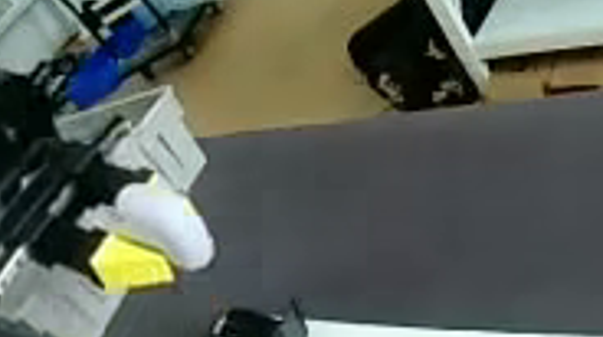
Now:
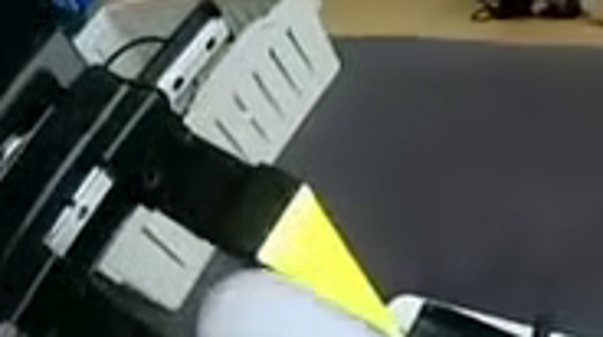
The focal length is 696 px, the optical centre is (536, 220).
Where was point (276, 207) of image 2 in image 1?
[81, 212]
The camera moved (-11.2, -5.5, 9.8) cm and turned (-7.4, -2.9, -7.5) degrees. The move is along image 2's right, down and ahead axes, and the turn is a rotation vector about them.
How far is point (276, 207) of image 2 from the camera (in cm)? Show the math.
Same point in image 1: (81, 212)
Lens distortion: too large to triangulate
Depth ≈ 14.6 cm
